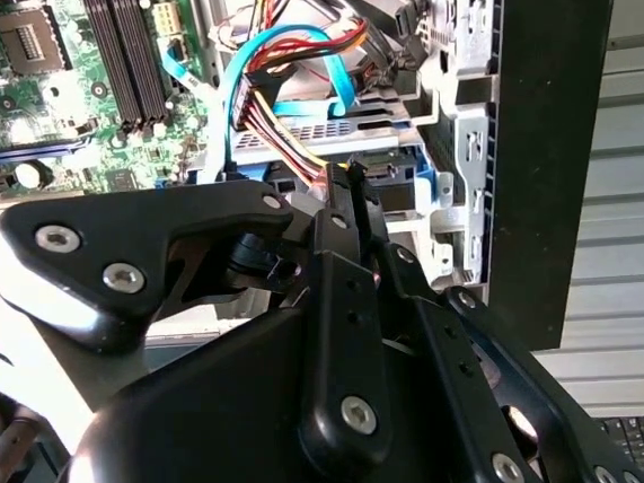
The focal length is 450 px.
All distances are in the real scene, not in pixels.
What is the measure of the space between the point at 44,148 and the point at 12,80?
5.3cm

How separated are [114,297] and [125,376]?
0.013 meters

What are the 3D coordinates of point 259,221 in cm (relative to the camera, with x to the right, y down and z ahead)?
(-1.5, -0.5, 10.7)

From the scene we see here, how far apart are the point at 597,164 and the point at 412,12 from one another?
21.4 centimetres

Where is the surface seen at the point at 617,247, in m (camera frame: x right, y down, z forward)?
(0.256, 0.005, 0.392)

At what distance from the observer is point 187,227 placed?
9.1 cm

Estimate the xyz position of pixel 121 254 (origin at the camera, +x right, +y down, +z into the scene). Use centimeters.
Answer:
(-3.5, 0.2, 7.6)

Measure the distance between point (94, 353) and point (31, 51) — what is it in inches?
13.08

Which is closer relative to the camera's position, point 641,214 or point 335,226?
point 335,226

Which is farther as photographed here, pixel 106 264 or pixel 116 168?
pixel 116 168

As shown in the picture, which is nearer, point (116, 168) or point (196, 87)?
point (196, 87)

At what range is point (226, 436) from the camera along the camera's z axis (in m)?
0.061

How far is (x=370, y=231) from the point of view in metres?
0.137

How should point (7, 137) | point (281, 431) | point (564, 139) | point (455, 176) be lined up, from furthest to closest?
point (7, 137)
point (455, 176)
point (564, 139)
point (281, 431)

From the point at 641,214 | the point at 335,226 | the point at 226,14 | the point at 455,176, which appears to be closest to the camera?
the point at 335,226

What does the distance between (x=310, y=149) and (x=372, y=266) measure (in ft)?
0.298

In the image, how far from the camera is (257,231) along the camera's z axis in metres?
0.109

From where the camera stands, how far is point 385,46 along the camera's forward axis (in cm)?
24.8

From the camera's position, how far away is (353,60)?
30.4cm

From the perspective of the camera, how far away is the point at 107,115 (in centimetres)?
32.9

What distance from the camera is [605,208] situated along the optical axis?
0.374 metres

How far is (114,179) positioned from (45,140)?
2.35 inches

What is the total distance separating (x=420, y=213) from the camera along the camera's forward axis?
21.0 cm
